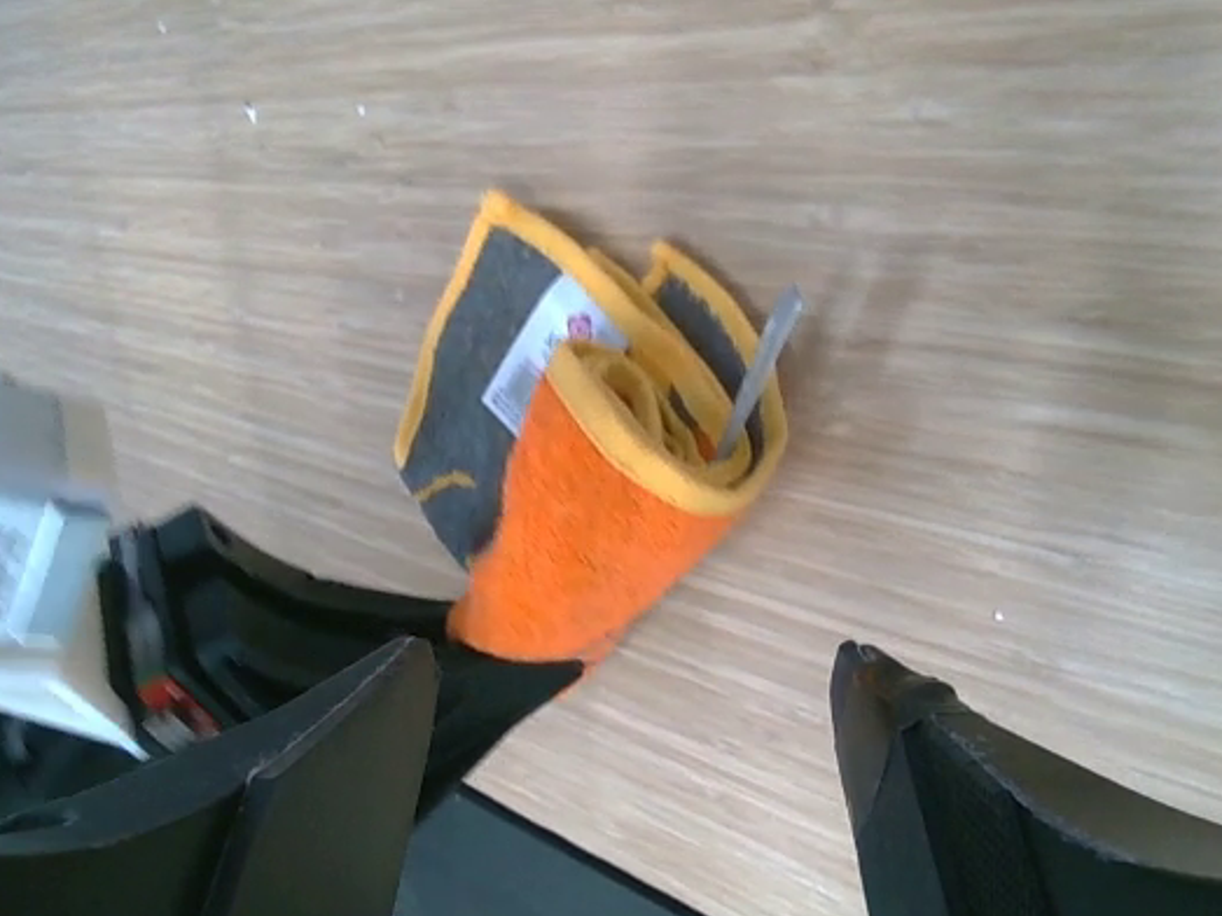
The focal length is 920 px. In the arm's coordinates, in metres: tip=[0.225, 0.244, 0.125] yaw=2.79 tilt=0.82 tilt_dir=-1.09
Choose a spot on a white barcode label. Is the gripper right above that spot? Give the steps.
White barcode label: pixel (566, 314)
Where the gripper would land: (909, 504)
Gap right in the picture ≈ -0.098 m
Gap up in the picture ≈ 0.042 m
Picture right, in the arm's axes = (cos(yaw), sin(yaw)) = (cos(2.79), sin(2.79)) = (-0.939, 0.344)
Picture up, in the arm's axes = (-sin(yaw), cos(yaw)) = (-0.344, -0.939)
Move = gap right · picture right + gap up · picture up = -0.098 · (-0.939, 0.344) + 0.042 · (-0.344, -0.939) = (0.078, -0.073) m
New position = tip + move = (0.225, 0.244) + (0.078, -0.073) = (0.303, 0.171) m
Length of the move = √(0.078² + (-0.073)²) = 0.107 m
Lined up (within 0.02 m)? 0.107 ≥ 0.02, so no
